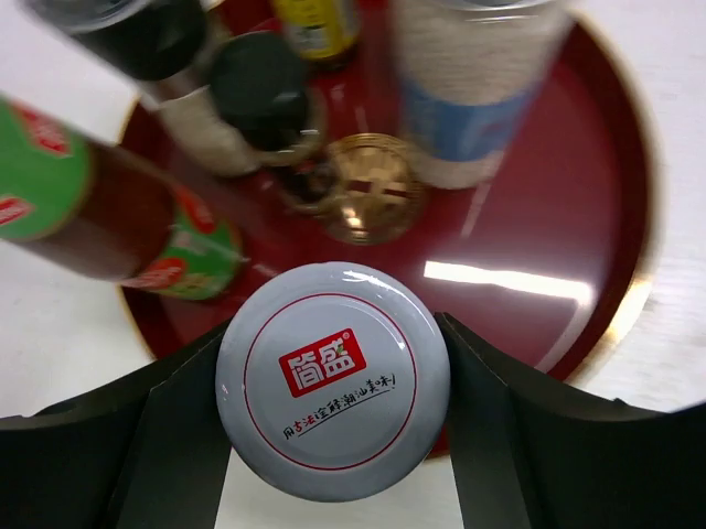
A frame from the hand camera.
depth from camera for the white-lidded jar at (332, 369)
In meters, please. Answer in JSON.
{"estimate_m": 0.104}
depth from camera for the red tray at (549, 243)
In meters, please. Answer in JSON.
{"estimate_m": 0.239}
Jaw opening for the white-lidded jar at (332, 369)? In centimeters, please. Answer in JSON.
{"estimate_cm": 5.8}
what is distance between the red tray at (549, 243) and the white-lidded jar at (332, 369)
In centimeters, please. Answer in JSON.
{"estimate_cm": 18.0}
